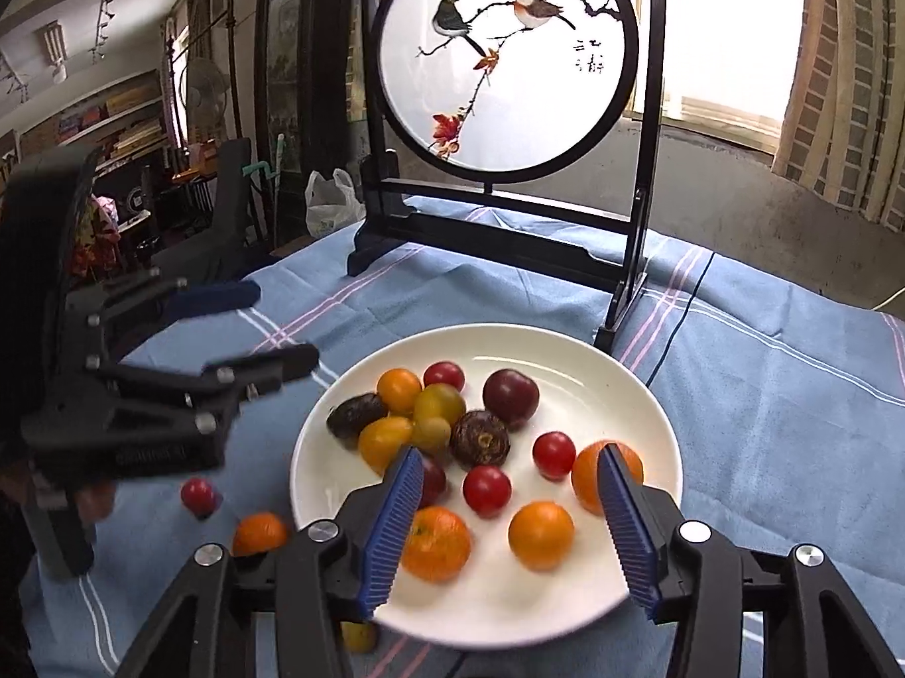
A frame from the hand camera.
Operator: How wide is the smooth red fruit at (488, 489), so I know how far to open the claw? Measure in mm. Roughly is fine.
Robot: 30 mm.
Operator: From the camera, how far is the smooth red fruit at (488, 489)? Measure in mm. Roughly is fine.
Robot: 232 mm.
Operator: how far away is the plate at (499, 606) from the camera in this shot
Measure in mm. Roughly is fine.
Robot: 194 mm.
